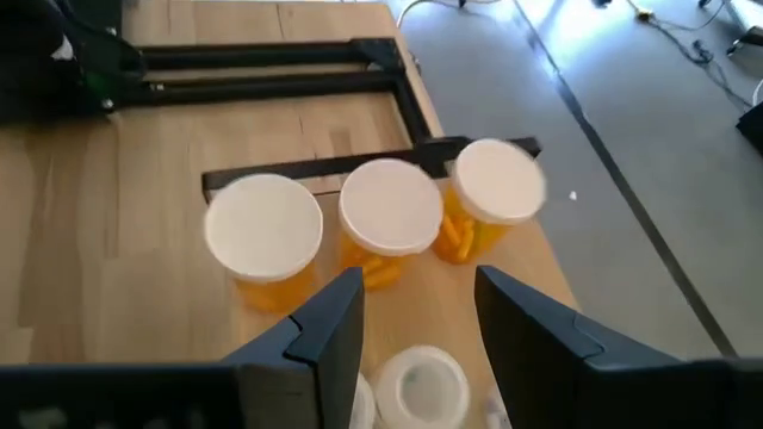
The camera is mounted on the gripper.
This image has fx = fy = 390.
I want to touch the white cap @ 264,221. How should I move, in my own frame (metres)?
left 0.060 metres; up 0.001 metres; forward 0.044 metres

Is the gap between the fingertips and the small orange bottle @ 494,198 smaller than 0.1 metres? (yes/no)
yes

